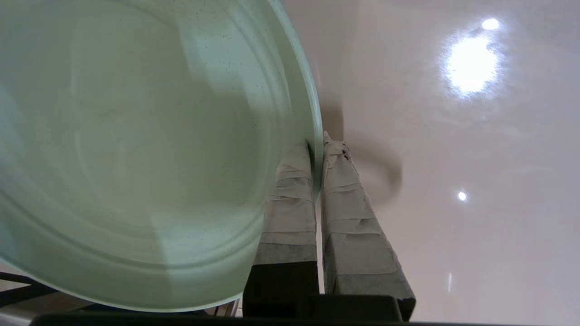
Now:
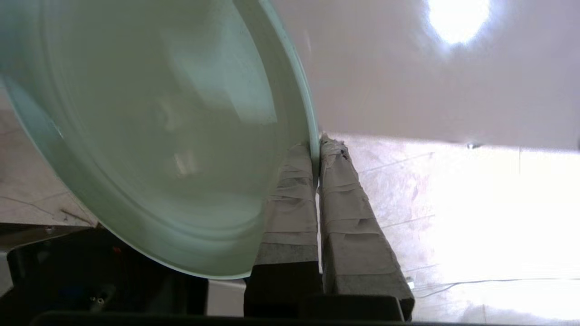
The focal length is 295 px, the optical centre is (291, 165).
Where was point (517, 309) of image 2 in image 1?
out of view
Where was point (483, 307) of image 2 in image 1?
out of view
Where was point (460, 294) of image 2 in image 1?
out of view
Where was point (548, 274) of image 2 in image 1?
out of view
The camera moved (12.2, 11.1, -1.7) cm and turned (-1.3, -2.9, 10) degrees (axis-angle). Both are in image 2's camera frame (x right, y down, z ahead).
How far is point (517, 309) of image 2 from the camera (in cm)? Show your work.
Same point in image 1: out of view, so can't triangulate
Estimated depth ≈ 163.2 cm
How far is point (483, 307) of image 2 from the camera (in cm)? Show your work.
Same point in image 1: out of view, so can't triangulate
Estimated depth ≈ 163.6 cm
